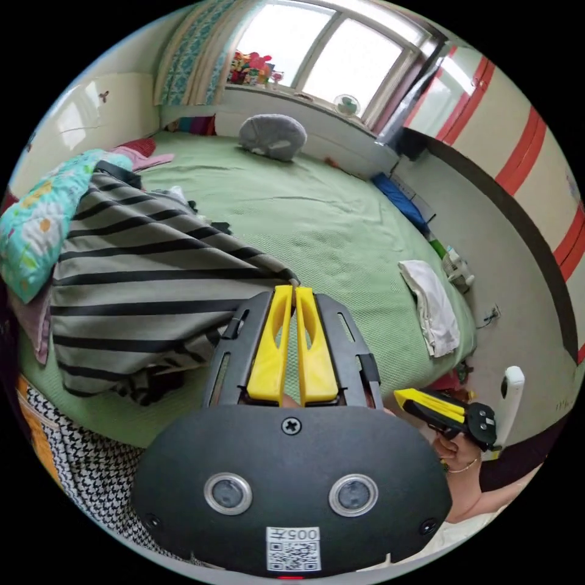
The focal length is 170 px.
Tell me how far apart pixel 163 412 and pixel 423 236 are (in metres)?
1.770

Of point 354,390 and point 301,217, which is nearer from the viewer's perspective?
point 354,390

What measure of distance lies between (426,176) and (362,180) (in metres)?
0.653

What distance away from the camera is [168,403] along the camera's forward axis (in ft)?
0.660

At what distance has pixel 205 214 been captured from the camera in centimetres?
40.8

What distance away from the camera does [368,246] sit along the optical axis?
23.66 inches

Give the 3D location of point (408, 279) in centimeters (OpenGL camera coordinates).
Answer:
(41.5, 6.2, -53.7)

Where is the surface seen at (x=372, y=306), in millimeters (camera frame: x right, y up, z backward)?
(217, -29, -444)

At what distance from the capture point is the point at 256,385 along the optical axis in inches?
2.54

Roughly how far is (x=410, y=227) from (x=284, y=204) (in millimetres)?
1004

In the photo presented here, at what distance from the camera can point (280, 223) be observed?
18.88 inches

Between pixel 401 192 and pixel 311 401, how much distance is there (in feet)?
6.018

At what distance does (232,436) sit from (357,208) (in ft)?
3.307

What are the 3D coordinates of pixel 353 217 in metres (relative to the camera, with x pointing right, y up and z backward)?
(0.268, 0.361, -0.705)

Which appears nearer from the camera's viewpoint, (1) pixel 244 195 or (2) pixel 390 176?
(1) pixel 244 195

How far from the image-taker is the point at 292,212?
1.790 ft

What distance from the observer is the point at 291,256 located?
427mm

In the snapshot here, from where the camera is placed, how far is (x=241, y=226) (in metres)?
0.420

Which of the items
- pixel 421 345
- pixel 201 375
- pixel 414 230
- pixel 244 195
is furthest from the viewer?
pixel 414 230

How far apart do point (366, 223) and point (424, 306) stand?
45.6 centimetres

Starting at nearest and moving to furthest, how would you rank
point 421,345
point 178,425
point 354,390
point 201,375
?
point 178,425 → point 354,390 → point 201,375 → point 421,345

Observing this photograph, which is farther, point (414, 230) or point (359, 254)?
point (414, 230)

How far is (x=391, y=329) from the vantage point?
42.6 cm
